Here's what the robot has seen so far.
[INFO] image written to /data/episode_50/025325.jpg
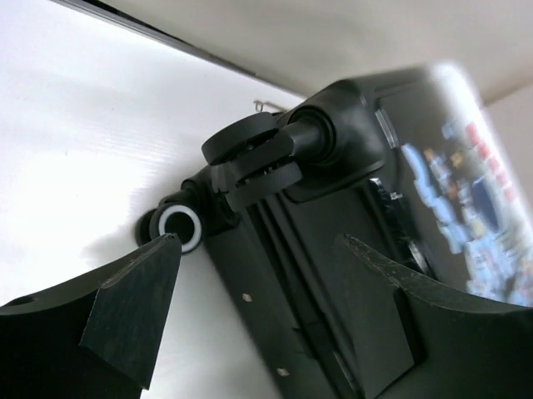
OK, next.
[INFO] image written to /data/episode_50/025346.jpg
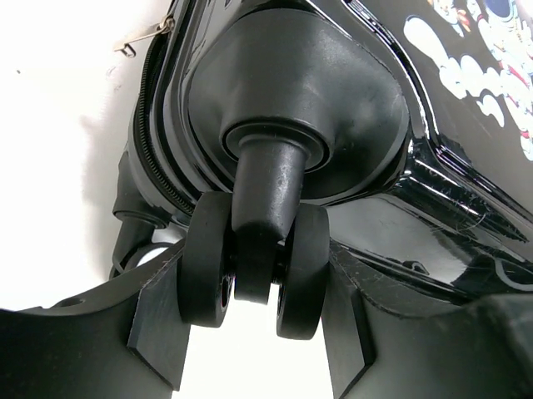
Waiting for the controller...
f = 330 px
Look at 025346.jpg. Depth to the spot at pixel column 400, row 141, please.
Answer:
139 mm
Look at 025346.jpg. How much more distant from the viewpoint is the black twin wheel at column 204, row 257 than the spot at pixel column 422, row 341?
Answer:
61 mm
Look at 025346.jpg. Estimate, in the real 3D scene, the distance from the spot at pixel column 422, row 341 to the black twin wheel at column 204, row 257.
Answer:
76 mm
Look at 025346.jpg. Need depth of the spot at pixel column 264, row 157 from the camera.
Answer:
108 mm
